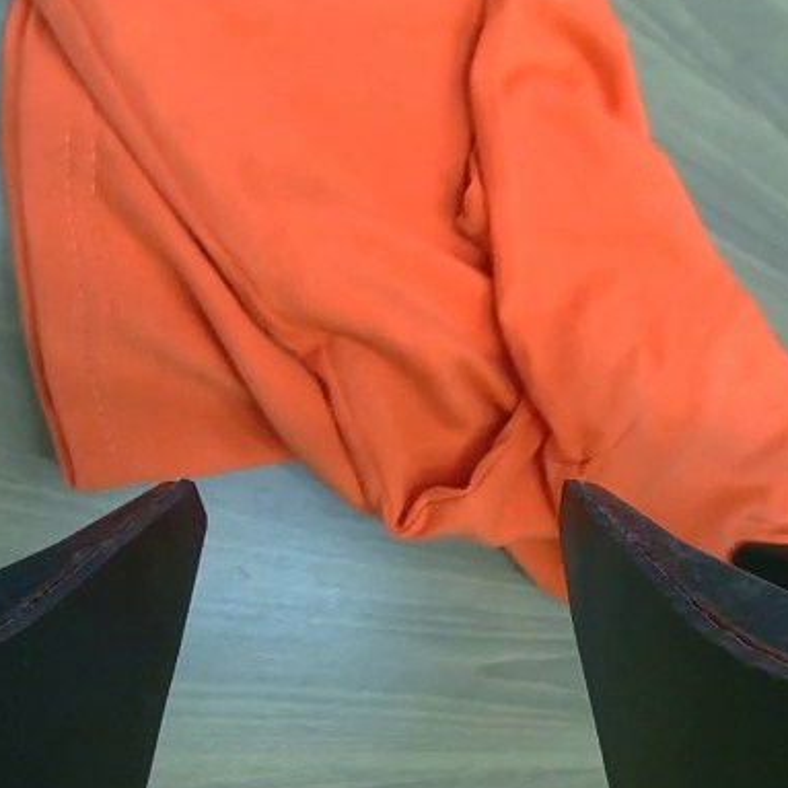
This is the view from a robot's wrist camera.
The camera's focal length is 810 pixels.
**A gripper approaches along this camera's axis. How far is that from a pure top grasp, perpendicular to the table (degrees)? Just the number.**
31

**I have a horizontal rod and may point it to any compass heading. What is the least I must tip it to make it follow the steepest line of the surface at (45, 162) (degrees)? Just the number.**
12

